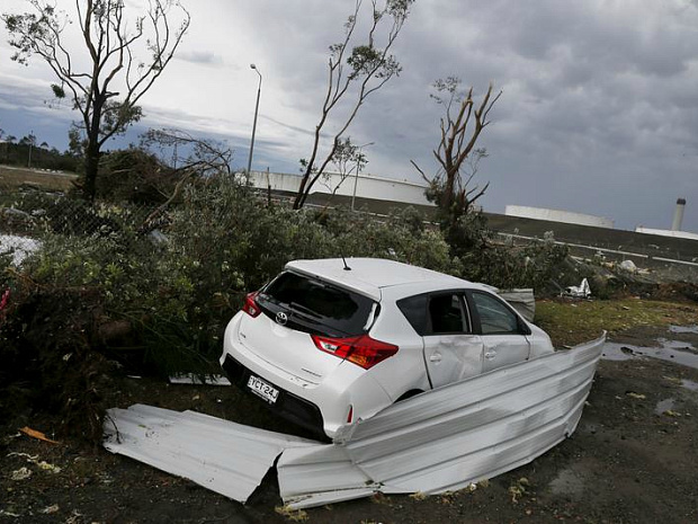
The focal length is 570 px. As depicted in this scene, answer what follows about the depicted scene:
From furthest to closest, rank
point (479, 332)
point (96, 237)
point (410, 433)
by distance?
point (96, 237), point (479, 332), point (410, 433)

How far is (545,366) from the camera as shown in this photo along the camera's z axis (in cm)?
540

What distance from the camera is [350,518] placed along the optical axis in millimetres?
3666

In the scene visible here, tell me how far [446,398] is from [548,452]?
1.33 metres

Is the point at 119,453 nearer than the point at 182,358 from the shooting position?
Yes

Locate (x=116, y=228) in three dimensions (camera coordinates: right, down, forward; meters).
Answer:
(-3.17, -0.46, 7.74)

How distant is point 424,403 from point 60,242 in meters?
4.18

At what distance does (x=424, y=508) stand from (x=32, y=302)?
11.2 ft

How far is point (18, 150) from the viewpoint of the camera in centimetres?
5045

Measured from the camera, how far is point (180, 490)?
3.76 metres

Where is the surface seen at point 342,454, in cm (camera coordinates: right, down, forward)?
(-4, 136, 402)

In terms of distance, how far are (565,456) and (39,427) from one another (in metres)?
4.34

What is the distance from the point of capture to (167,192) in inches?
497

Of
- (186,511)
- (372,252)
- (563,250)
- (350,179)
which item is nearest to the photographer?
(186,511)

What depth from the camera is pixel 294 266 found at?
491cm

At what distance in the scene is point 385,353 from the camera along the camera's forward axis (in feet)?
13.7

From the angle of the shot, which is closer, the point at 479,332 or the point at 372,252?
the point at 479,332

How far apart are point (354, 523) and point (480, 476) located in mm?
1220

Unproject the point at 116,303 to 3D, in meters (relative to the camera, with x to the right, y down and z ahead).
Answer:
(-2.29, 0.41, 5.60)

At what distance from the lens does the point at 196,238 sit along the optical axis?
6569mm

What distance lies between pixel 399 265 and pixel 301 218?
9.56ft

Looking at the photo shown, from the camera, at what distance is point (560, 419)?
525 centimetres
